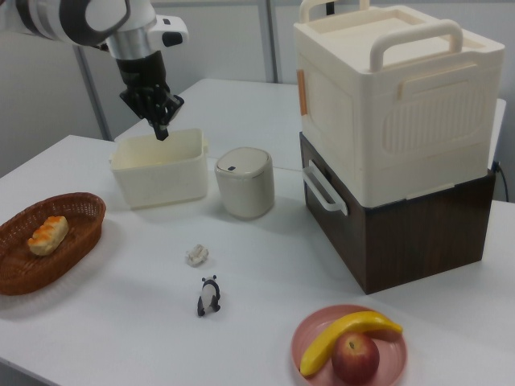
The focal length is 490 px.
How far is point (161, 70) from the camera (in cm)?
81.6
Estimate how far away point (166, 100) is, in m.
0.844
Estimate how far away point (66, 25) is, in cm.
64.4
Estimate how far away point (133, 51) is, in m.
0.762
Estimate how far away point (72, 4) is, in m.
0.634
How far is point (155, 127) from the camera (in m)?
0.898
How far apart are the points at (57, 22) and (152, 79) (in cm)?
19.0
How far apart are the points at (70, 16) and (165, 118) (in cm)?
26.1
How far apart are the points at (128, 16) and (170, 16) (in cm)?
11.9
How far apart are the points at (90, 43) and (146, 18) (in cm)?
10.6
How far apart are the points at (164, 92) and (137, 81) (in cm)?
5.0
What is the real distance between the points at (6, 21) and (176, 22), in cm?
24.9
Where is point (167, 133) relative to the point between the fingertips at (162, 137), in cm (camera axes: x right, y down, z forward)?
1.1, -0.8, -1.2
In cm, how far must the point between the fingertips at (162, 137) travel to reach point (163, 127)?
3.3
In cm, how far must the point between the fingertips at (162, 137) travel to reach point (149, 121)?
4.6
